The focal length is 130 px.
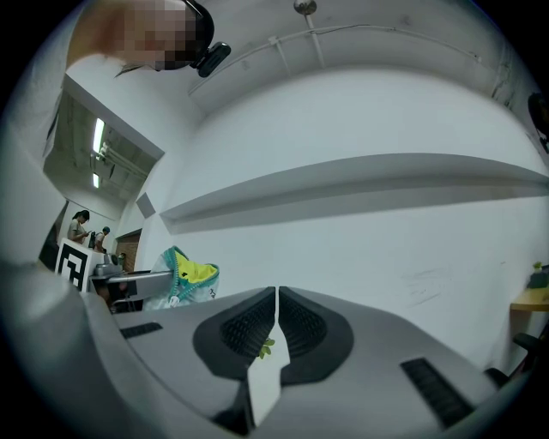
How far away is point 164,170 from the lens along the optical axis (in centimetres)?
99.7

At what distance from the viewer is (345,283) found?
417mm

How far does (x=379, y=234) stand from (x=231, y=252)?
0.692 m

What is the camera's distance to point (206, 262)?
0.707m

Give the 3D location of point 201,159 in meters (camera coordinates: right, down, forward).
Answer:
(-0.595, -0.491, 0.879)

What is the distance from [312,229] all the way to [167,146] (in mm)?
1659

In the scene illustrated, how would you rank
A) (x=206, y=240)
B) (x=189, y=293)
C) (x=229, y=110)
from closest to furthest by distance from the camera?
(x=189, y=293)
(x=206, y=240)
(x=229, y=110)

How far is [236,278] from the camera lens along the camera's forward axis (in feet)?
1.952

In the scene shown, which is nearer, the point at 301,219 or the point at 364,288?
the point at 364,288

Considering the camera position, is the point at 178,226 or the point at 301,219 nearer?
the point at 301,219

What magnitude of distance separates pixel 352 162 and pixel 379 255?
36.5 centimetres

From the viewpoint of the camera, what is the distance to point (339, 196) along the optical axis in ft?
1.768

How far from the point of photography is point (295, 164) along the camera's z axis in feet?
1.585

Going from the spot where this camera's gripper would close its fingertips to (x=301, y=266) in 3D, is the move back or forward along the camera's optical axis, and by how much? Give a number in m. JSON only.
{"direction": "forward", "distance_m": 0.394}

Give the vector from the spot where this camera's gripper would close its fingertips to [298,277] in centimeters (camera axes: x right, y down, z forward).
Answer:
(9.3, 16.8, 38.3)

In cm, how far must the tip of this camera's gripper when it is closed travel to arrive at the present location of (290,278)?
43.5

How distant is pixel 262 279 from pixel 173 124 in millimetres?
1916

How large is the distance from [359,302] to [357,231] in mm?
265

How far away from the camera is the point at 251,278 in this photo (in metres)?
0.564

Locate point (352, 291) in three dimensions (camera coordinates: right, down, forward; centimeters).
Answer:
(27.6, 25.3, 39.5)

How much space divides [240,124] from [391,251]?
1.212 m

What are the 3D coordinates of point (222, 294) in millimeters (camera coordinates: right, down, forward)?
(-282, 378, 596)

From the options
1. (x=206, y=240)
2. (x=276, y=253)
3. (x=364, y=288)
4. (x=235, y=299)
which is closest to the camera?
(x=235, y=299)

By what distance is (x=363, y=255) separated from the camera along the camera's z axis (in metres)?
0.424

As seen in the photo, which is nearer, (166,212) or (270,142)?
(270,142)

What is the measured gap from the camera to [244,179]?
0.568 metres

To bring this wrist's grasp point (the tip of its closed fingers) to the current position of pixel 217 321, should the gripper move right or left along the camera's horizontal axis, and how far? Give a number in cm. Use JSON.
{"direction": "left", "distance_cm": 2.2}
